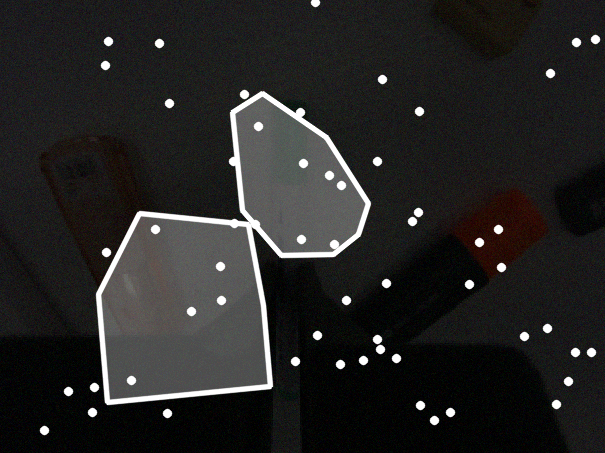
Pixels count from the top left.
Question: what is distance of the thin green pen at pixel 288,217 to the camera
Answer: around 14.4 centimeters

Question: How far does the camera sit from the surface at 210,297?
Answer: around 15.1 centimeters

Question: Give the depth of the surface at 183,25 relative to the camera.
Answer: around 12.9 centimeters

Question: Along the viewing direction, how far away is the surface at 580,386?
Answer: around 18.7 centimeters

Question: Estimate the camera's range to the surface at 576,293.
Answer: around 17.5 centimeters

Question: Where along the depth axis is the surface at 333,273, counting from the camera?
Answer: around 15.6 centimeters

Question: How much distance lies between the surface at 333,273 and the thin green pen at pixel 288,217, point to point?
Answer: around 3.2 centimeters

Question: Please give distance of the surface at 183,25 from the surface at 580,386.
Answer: around 24.6 centimeters

